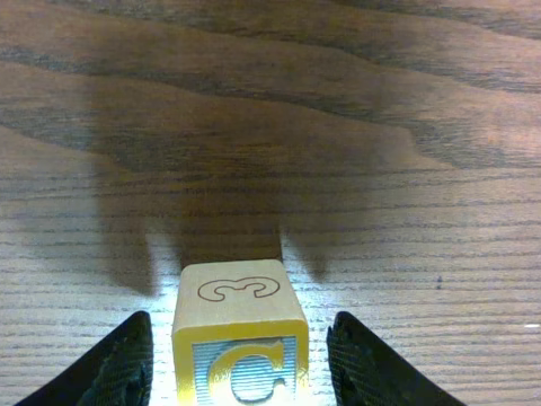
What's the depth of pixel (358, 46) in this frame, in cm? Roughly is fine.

Approximately 9 centimeters.

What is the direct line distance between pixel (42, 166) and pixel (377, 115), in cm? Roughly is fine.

approx 9 centimeters

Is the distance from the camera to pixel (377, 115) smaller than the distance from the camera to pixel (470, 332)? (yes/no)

Yes

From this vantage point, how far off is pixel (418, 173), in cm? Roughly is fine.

It's about 11 centimeters away.

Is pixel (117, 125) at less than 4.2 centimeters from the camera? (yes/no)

No

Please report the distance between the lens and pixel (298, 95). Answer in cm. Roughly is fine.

Depth: 10 centimeters.

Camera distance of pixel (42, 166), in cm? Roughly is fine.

Somewhere near 9 centimeters.

